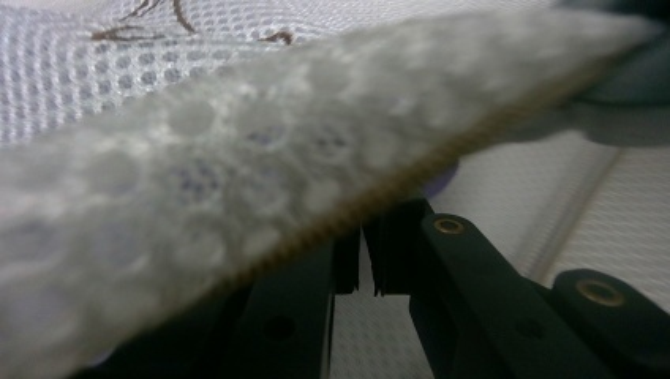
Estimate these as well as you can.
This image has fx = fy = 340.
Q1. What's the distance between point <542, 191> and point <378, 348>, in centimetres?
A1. Point <378, 348> lies at a distance from point <542, 191> of about 9.2 cm.

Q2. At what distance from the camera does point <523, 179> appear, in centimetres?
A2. The camera is separated from point <523, 179> by 14.5 cm.

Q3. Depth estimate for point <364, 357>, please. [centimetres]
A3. Point <364, 357> is at a depth of 11.5 cm.

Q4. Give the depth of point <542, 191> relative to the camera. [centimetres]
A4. The camera sees point <542, 191> at a depth of 14.1 cm.

